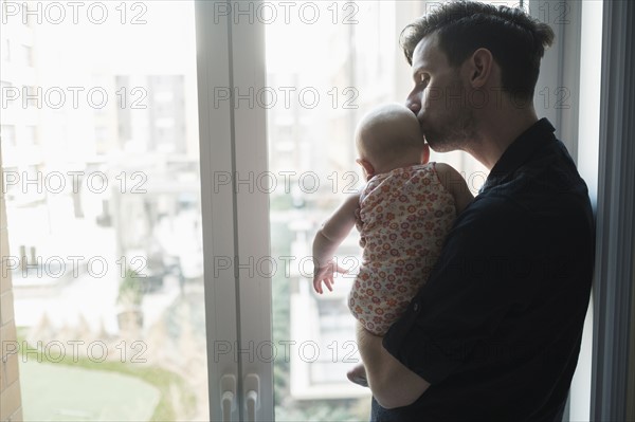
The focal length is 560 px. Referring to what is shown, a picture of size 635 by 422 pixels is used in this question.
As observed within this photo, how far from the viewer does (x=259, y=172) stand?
1.42 m

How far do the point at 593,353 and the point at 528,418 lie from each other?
381mm

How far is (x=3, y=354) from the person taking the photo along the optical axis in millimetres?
1426

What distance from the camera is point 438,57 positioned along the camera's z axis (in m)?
1.16

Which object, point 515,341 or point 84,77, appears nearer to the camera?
point 515,341

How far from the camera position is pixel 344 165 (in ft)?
4.80

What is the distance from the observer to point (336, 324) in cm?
152

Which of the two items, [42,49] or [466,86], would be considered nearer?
[466,86]

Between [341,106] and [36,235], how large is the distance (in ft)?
2.80

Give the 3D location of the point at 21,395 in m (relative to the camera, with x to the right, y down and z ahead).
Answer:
(-0.79, 0.49, 1.48)

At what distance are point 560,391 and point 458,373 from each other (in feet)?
0.82

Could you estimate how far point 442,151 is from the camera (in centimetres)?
121

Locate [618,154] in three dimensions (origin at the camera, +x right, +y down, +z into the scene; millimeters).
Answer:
(690, -129, 1272)

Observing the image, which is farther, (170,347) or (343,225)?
(170,347)

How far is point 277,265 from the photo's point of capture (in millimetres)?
1473

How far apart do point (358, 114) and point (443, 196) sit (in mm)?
438

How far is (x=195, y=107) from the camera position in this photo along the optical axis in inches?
55.6

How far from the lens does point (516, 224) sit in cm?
98

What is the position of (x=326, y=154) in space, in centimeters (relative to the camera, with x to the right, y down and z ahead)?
(2, -15, 146)

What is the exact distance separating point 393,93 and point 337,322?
63cm

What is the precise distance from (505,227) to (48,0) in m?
1.22
